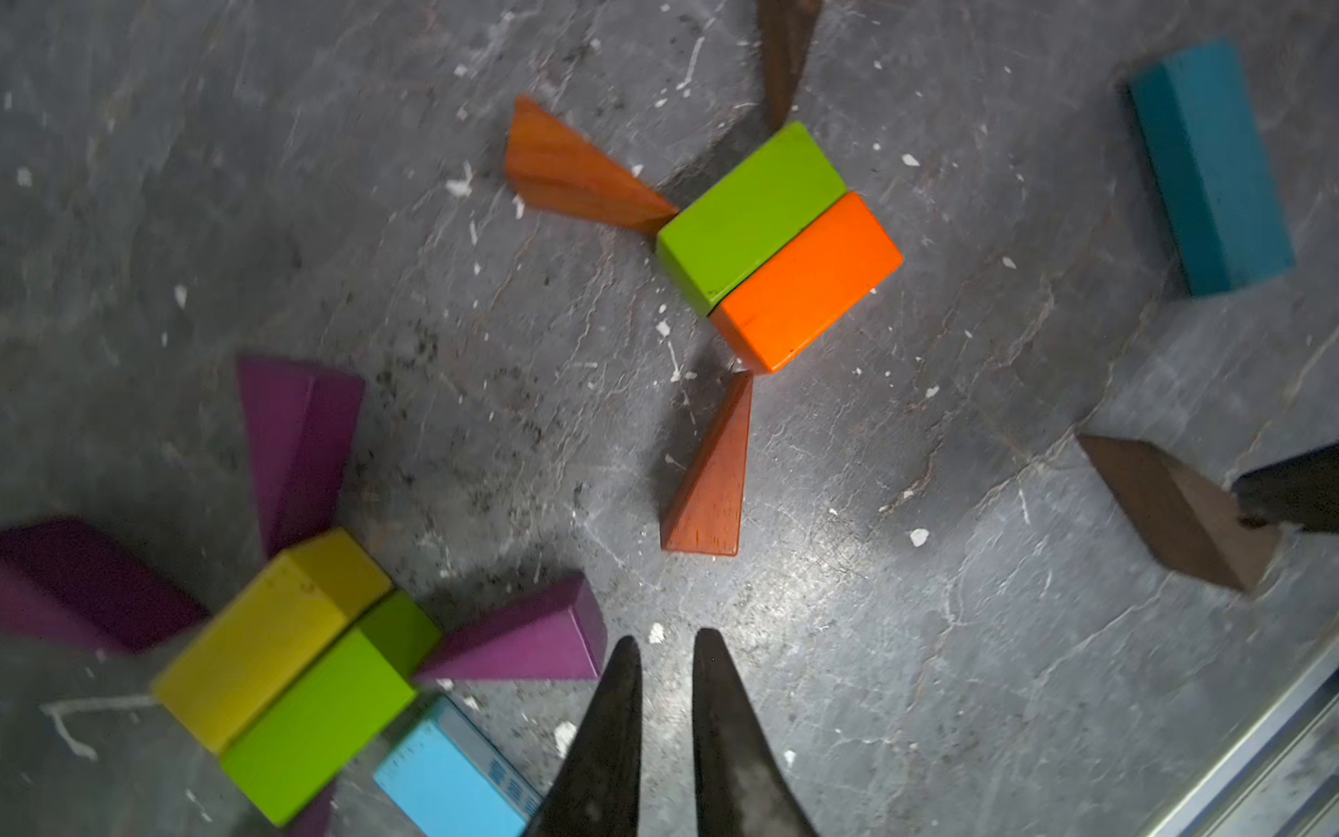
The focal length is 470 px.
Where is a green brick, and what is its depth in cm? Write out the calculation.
Location: (783, 187)
Endpoints: (719, 182), (777, 251)
Size in pixels = √((777 - 719)² + (251 - 182)²) = 90 px
Actual size ≈ 2.8 cm
Depth = focal length · actual size / size in pixels = 470 · 2.8 / 90 = 14.6 cm
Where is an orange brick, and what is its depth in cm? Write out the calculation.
Location: (811, 283)
Endpoints: (778, 252), (836, 320)
Size in pixels = √((836 - 778)² + (320 - 252)²) = 89 px
Actual size ≈ 2.9 cm
Depth = focal length · actual size / size in pixels = 470 · 2.9 / 89 = 15.3 cm
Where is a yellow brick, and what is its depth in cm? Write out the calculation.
Location: (323, 582)
Endpoints: (235, 598), (304, 669)
Size in pixels = √((304 - 235)² + (669 - 598)²) = 99 px
Actual size ≈ 3.0 cm
Depth = focal length · actual size / size in pixels = 470 · 3.0 / 99 = 14.2 cm
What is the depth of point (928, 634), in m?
0.189
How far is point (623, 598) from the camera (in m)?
0.184
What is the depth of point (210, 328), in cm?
17.6
